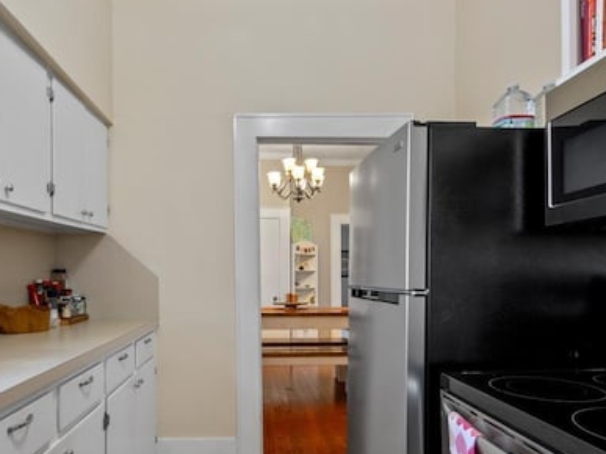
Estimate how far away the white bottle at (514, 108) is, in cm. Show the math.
Opposite edges: (492, 107), (536, 106)
Physical size ≈ 15.0 cm
Apparent size = sqrt((536 - 492)^2 + (107 - 106)^2) = 44 px
Focal length ≈ 490 px
Distance from the camera = focal length * physical size / apparent size = 490 * 15.0 / 44 = 167.0 cm
